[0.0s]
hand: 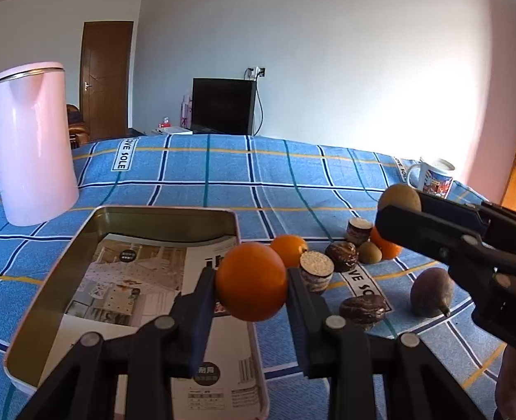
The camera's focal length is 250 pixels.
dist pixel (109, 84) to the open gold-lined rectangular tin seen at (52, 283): 14.6 feet
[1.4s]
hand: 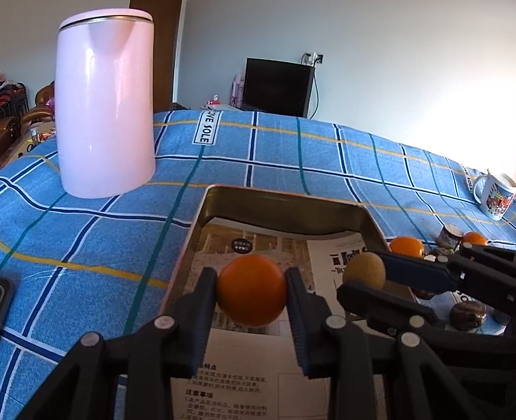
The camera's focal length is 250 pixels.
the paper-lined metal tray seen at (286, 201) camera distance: 0.7 feet
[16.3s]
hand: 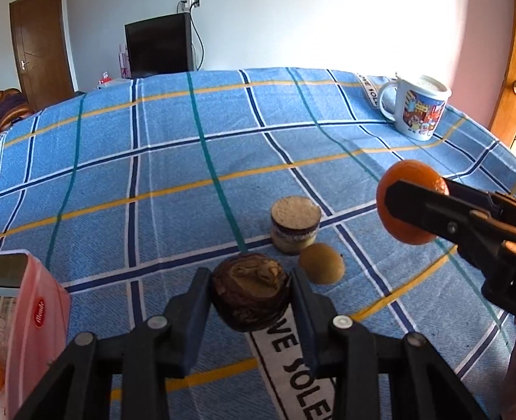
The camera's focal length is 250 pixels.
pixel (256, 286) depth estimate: 0.3 feet
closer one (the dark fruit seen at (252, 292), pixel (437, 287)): the dark fruit seen at (252, 292)
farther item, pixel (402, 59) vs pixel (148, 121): pixel (402, 59)
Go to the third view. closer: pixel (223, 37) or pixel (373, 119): pixel (373, 119)
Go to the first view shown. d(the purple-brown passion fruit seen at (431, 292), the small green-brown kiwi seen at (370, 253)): 0.3 feet
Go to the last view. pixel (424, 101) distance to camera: 0.9 feet
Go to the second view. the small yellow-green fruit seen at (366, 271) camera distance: 0.4 feet
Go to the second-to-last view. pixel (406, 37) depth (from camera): 3.2 feet
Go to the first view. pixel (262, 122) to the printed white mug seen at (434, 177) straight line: 4.9 feet
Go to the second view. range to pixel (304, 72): 4.8 feet
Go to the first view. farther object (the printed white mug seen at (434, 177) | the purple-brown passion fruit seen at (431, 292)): the printed white mug
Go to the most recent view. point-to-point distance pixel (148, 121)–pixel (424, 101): 1.3 feet
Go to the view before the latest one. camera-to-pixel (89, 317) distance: 0.4 feet
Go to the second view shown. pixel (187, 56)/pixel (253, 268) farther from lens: pixel (187, 56)
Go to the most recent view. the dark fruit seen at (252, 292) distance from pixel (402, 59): 3.9 feet
